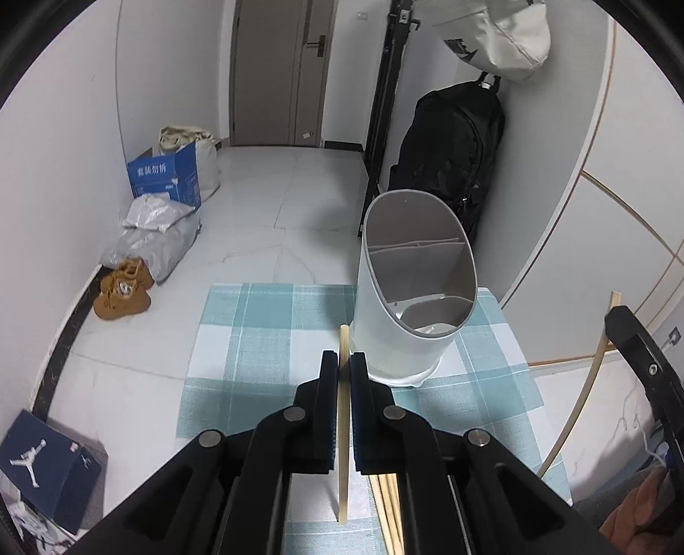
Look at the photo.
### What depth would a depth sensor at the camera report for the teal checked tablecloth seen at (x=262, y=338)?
0.304m.

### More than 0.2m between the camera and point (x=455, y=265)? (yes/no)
Yes.

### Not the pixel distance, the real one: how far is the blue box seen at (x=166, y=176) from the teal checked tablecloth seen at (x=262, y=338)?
1.099m.

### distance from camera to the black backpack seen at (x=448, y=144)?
0.403m.

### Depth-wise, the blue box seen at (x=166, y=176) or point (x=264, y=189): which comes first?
The blue box seen at (x=166, y=176).

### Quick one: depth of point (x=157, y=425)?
0.516m.

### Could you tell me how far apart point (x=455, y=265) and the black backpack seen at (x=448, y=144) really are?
0.277m.

